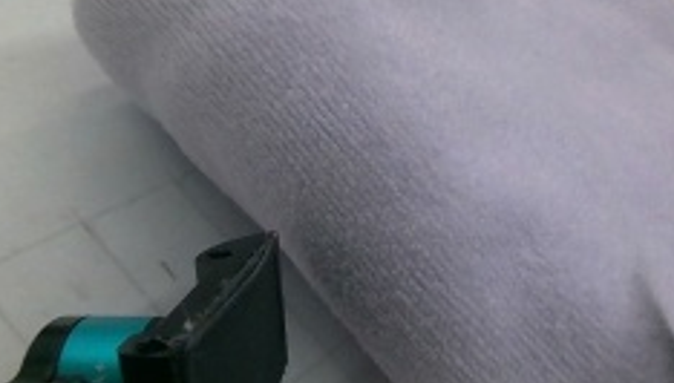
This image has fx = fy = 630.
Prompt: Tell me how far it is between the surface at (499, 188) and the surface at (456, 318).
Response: 0.019 m

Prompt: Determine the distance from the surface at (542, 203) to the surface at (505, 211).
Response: 0.007 m

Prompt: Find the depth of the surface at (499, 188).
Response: 0.086 m

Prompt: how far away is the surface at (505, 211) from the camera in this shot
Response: 0.084 m

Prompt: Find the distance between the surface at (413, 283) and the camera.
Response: 0.083 m

